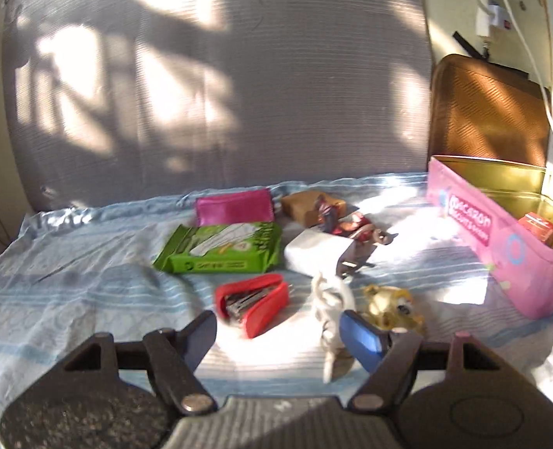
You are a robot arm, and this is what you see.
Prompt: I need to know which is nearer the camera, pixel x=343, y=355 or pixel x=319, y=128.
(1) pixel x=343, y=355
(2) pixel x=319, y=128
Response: (1) pixel x=343, y=355

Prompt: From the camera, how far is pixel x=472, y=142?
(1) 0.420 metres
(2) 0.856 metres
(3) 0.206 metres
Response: (1) 0.420 metres

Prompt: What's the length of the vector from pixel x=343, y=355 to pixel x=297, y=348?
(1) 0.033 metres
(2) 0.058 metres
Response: (1) 0.033 metres

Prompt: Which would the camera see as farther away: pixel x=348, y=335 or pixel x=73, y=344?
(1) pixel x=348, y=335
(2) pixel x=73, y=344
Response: (2) pixel x=73, y=344

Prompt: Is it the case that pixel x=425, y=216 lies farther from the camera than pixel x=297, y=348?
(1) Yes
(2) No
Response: (1) Yes

